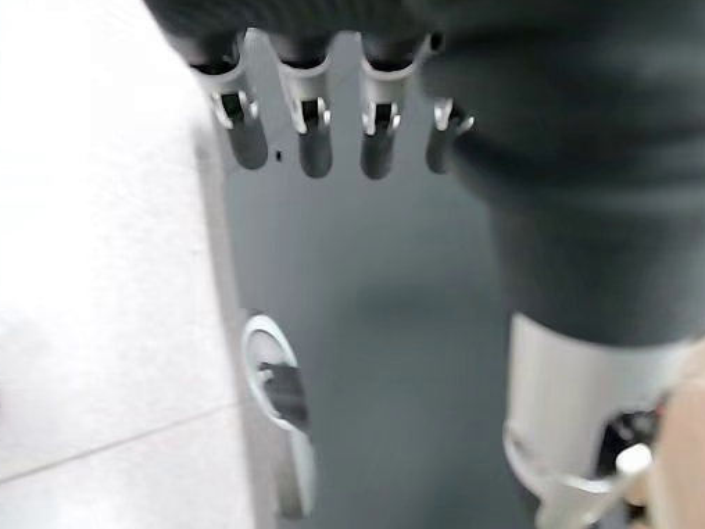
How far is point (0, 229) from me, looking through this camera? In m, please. around 0.471 m
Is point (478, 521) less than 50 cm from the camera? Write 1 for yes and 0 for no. 1
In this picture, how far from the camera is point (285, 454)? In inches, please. around 22.6 in
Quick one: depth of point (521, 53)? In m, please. around 0.051 m
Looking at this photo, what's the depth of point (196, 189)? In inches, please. around 23.8 in
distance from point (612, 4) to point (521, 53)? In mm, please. around 10 mm
